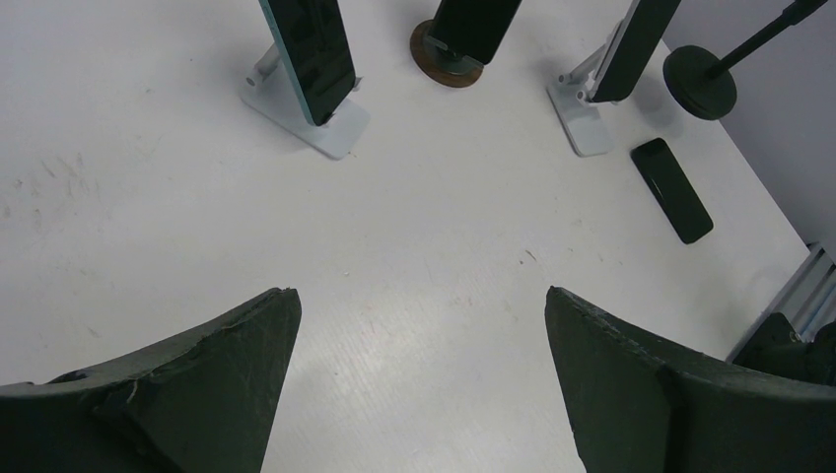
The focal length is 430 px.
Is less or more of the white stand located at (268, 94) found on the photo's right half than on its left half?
less

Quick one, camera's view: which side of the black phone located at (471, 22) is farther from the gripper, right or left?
right

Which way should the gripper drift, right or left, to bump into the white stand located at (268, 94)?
left

